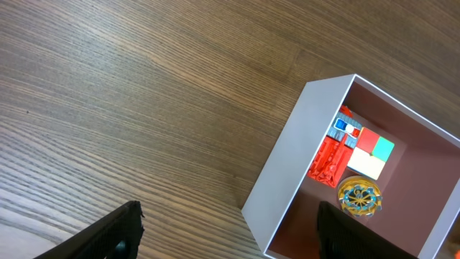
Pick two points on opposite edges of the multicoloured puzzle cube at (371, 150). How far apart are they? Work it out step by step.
Real span ~ 4.9 cm
Opposite edges: (360, 173), (379, 135)
Span in pixels = sqrt((379 - 360)**2 + (173 - 135)**2) = 42 px
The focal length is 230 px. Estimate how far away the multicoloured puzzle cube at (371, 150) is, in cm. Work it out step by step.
Depth = focal length * real span / span in pixels = 230 * 4.9 / 42 = 26.8 cm
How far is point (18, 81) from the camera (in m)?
0.246
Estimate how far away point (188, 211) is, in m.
0.294
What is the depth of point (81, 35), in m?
0.252
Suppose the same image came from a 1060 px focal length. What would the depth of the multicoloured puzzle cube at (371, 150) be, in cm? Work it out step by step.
Depth = focal length * real span / span in pixels = 1060 * 4.9 / 42 = 123.7 cm
